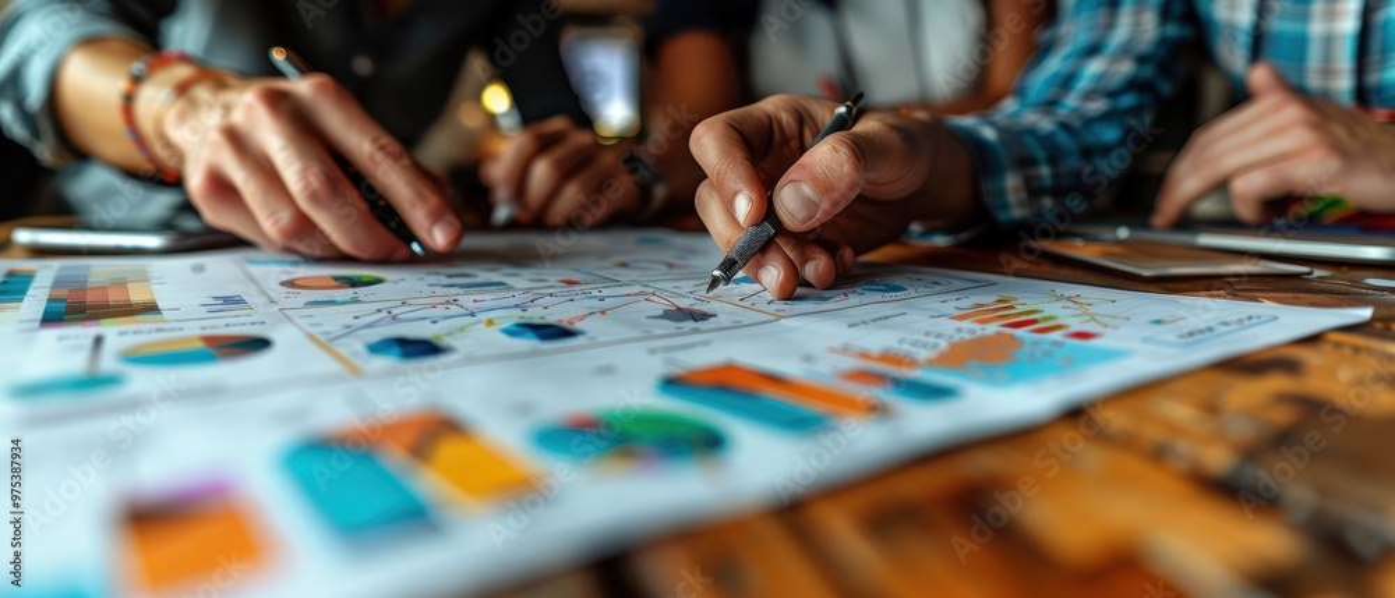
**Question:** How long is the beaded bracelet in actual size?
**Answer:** 2.7 inches

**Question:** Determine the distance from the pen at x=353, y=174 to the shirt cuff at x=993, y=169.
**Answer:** 13.8 inches

